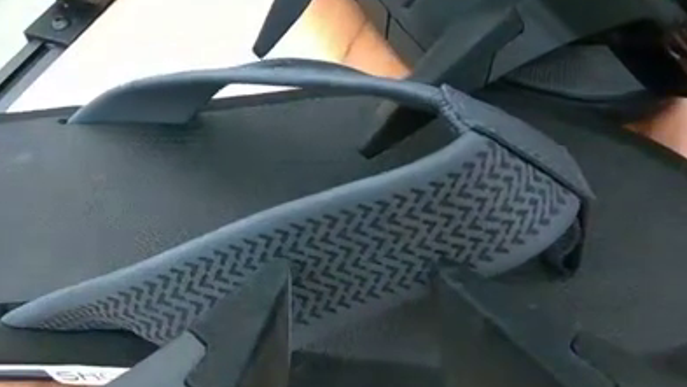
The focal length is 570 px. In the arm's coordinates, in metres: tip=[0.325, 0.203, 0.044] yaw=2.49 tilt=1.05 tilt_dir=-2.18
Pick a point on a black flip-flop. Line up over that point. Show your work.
Black flip-flop: pixel (266, 244)
Going straight down, the gripper lands at: (356, 326)
Offset right in the image ~ -0.019 m
Offset up in the image ~ 0.010 m
Image right, in the arm's axes = (cos(yaw), sin(yaw)) = (cos(2.49), sin(2.49)) = (-0.795, 0.606)
Image up, in the arm's axes = (-sin(yaw), cos(yaw)) = (-0.606, -0.795)
Move = offset right * image right + offset up * image up = -0.019 * (-0.795, 0.606) + 0.010 * (-0.606, -0.795) = (0.009, -0.019) m
Target = tip + move = (0.325, 0.203) + (0.009, -0.019) = (0.334, 0.184) m
Length of the move = sqrt(0.009**2 + (-0.019)**2) = 0.021 m
Lined up already (within 0.02 m)? 0.021 >= 0.02, so no
